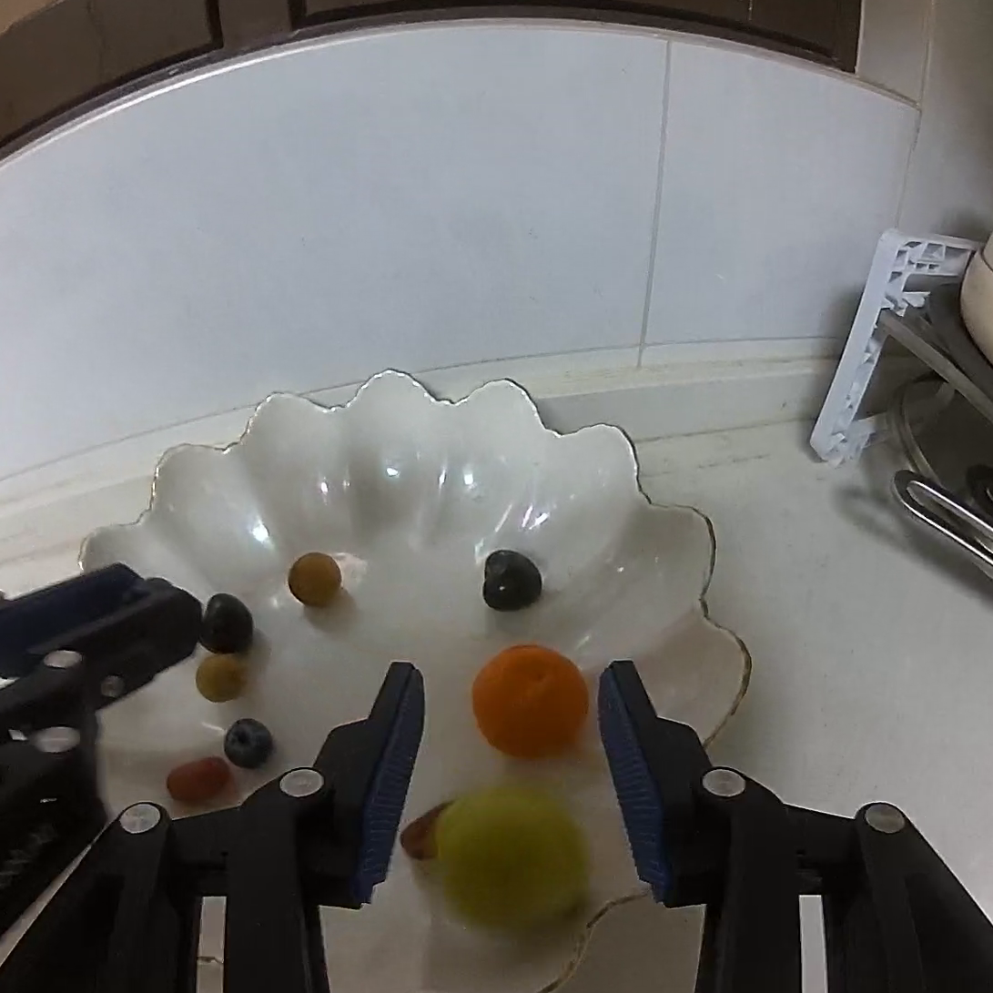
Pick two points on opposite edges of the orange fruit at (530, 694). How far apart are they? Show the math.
True size ≈ 4.4 cm
Opposite edges: (530, 644), (530, 757)
Size in pixels = 757 − 644 = 113 px
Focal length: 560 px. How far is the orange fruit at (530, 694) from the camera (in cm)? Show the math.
Distance = focal length × true size / size in pixels = 560 × 4.4 / 113 = 21.8 cm
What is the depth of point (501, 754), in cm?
21.7
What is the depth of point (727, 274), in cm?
29.2
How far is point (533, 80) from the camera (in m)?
0.195
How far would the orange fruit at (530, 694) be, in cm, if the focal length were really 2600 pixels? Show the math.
Distance = focal length × true size / size in pixels = 2600 × 4.4 / 113 = 101.2 cm
